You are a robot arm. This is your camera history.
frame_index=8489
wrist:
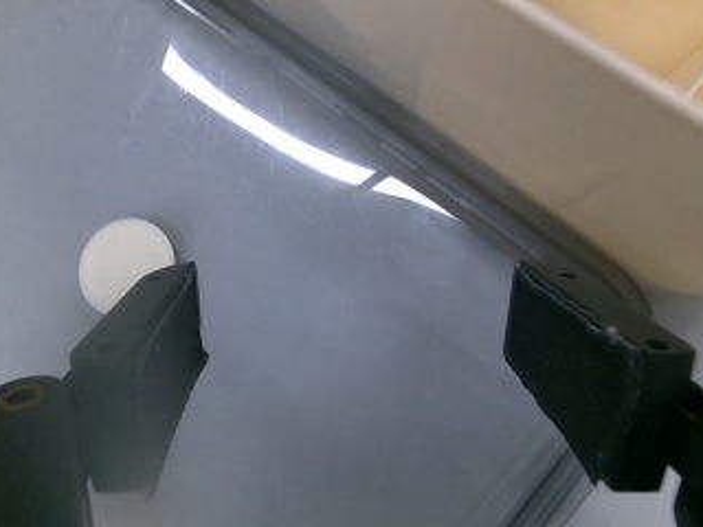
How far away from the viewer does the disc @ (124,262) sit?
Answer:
about 6.3 inches
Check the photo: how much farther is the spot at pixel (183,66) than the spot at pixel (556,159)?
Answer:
about 1.7 inches
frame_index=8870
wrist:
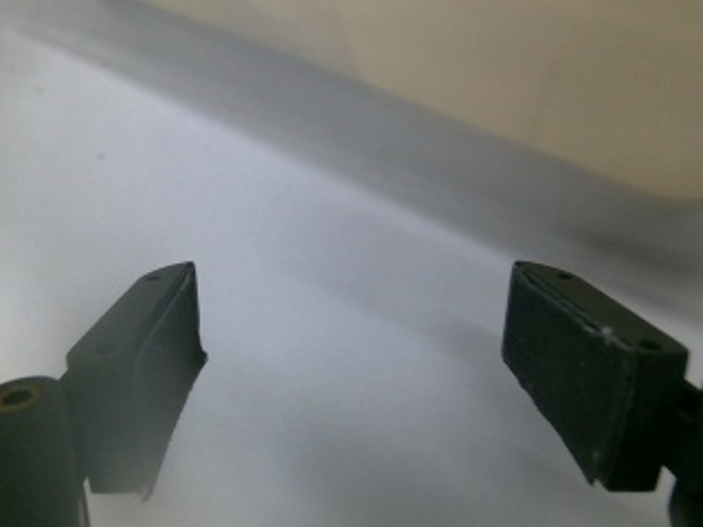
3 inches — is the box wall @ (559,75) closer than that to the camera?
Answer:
nope
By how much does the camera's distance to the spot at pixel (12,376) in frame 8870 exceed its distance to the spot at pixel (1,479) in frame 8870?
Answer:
about 4.5 inches
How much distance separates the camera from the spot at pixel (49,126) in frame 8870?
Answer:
about 7.6 inches
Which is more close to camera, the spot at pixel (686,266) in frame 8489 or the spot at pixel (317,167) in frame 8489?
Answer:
the spot at pixel (686,266) in frame 8489
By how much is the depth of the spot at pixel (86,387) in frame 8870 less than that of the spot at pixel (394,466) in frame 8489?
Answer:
3.5 inches
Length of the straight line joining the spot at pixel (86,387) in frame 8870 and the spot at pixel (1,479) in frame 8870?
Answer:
about 0.6 inches
